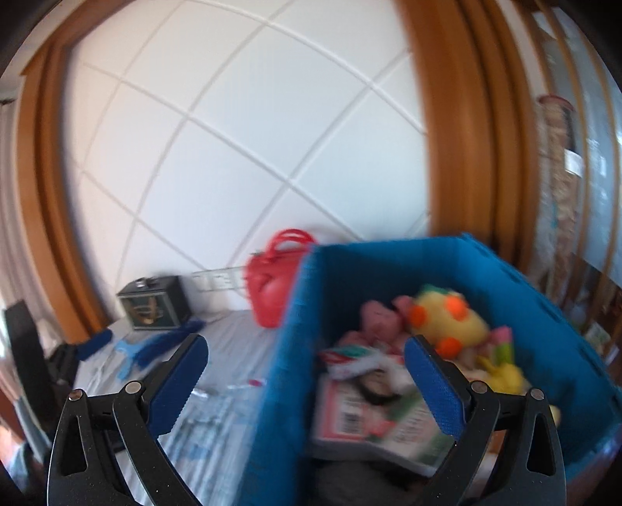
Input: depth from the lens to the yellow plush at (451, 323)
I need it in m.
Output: Roughly 0.358 m.
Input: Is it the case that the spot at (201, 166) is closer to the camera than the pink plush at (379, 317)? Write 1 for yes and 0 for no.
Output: 0
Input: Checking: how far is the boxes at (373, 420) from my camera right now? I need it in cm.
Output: 22.4 cm.
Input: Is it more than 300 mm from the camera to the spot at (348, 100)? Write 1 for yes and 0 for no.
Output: 1
